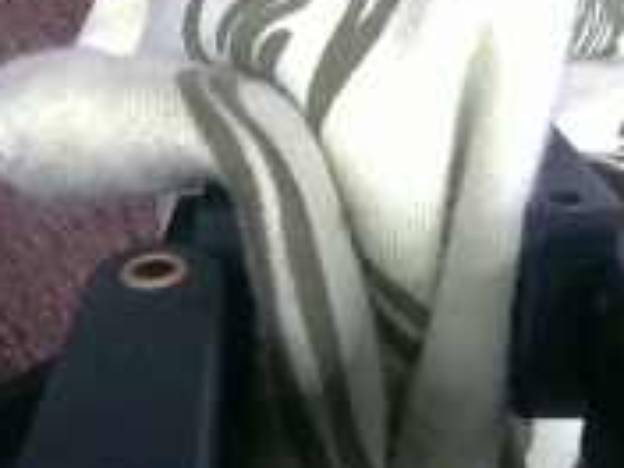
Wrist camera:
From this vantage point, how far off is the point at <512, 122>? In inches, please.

3.1 inches

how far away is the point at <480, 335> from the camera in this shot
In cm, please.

8.2 centimetres

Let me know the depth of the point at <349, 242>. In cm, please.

8.3 centimetres

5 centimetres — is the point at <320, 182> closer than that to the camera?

no

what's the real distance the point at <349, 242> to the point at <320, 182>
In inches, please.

0.3 inches

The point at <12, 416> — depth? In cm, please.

7.2 centimetres

